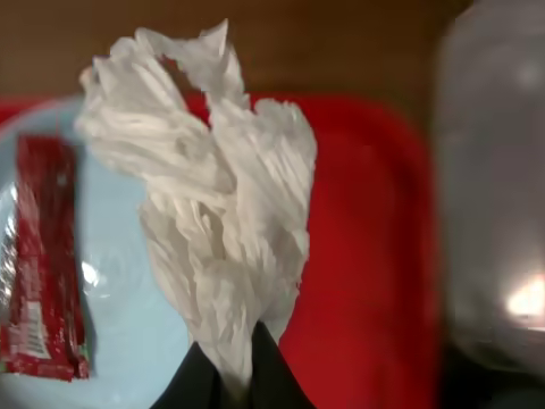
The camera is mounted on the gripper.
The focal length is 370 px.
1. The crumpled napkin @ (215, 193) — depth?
10.2cm
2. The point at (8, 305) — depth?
18.9cm
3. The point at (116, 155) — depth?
10.4cm
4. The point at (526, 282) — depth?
19.8cm
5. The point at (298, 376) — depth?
19.8cm
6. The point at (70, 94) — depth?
21.7cm
